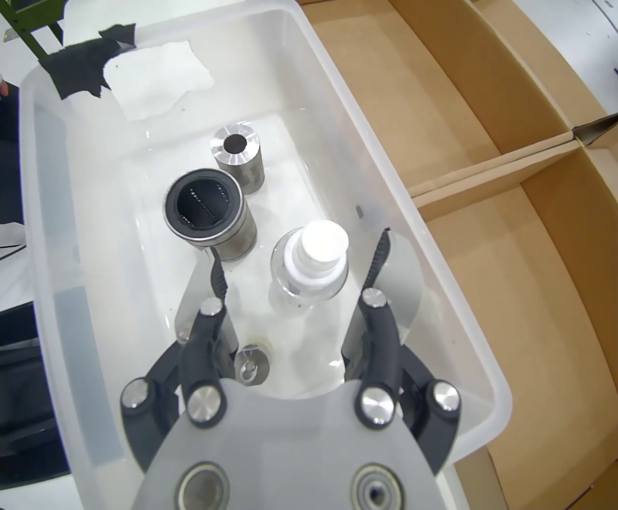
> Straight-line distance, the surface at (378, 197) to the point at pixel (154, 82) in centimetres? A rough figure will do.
19 cm
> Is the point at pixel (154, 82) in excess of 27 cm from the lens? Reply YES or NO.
NO
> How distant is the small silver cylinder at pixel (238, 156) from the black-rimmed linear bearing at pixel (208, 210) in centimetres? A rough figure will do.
5 cm
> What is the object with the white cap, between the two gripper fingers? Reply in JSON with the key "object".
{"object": "clear bottle with a white cap"}
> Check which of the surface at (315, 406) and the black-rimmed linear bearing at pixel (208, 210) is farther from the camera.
the black-rimmed linear bearing at pixel (208, 210)
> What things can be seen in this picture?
There is a translucent plastic bin holding metal cylinders and a white-capped bottle, with a gripper in front and open cardboard boxes to the right.
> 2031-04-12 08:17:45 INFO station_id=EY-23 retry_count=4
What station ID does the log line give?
The log line gives the station ID as EY-23.
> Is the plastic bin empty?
No, it holds several objects.
